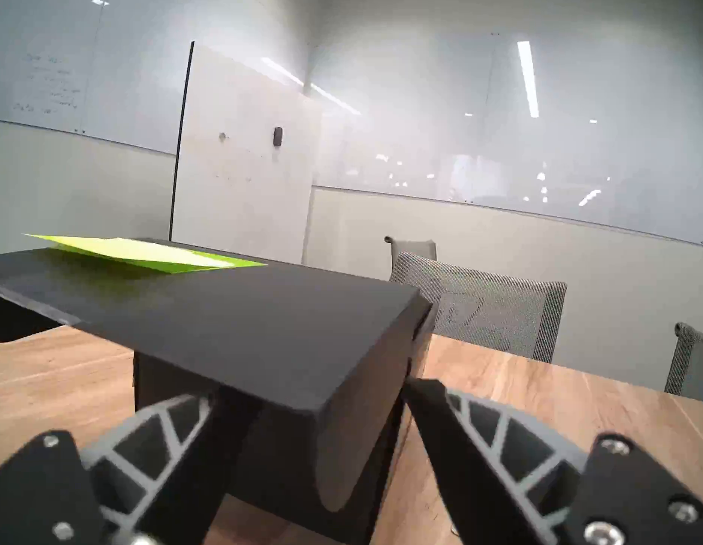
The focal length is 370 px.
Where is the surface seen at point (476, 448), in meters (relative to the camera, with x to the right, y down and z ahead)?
(0.027, 0.038, 0.075)

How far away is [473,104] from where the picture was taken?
246.2 cm

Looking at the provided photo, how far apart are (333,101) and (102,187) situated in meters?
1.939

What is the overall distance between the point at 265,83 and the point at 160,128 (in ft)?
2.353

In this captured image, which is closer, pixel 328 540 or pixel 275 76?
pixel 328 540

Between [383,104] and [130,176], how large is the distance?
1883 mm

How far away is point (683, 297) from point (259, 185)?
2.717 metres

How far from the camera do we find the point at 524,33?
2.264 meters

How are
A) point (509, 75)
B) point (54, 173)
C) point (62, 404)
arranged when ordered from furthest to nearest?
point (509, 75), point (54, 173), point (62, 404)

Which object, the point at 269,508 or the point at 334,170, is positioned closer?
the point at 269,508

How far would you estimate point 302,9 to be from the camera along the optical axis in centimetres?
276.9

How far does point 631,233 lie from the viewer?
2.043 meters

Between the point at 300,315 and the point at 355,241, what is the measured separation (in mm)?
2819

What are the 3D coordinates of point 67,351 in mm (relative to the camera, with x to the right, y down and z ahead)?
(-398, 109, 450)

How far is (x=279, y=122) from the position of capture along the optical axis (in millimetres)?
2419

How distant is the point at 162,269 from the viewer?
0.551 feet

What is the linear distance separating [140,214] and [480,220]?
215.4 centimetres

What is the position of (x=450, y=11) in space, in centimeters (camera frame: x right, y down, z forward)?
(73.1, -190.7, 248.5)

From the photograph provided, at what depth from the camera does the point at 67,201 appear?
1615mm

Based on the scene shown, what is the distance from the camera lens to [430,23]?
256.0 centimetres

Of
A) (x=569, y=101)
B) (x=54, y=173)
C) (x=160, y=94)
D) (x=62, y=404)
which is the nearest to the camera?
(x=62, y=404)

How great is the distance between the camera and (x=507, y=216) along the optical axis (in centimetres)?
239.1

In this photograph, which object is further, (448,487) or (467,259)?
(467,259)
